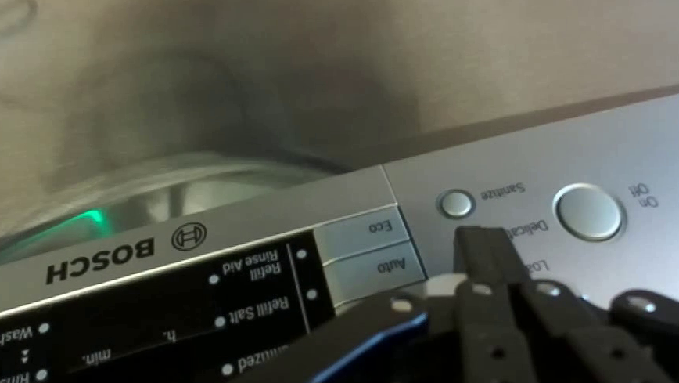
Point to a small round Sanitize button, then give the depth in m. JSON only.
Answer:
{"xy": [457, 204], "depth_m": 0.191}

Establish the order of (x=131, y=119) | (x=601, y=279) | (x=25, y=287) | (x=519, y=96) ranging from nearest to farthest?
(x=601, y=279) → (x=25, y=287) → (x=519, y=96) → (x=131, y=119)

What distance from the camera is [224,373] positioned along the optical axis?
0.17m

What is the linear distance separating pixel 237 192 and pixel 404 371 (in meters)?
0.12

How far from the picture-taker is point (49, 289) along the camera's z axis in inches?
7.47

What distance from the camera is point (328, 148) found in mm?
239

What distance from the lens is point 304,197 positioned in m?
0.20

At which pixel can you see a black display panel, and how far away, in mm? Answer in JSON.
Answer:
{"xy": [134, 345], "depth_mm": 175}

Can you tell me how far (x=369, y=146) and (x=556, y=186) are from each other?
3.06 inches

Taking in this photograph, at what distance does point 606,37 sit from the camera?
0.26 m

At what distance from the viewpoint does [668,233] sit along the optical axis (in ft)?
0.58

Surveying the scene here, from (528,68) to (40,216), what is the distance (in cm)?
21.5

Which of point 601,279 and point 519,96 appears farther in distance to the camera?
point 519,96

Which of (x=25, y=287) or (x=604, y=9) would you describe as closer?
(x=25, y=287)

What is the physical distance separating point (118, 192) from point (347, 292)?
0.12 meters

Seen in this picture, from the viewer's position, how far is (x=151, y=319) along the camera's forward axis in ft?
0.59

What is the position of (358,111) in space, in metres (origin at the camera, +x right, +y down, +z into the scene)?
(0.009, -0.035, 0.252)

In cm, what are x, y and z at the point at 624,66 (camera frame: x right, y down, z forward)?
(12.6, -5.5, 24.5)

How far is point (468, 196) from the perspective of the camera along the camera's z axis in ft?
0.63
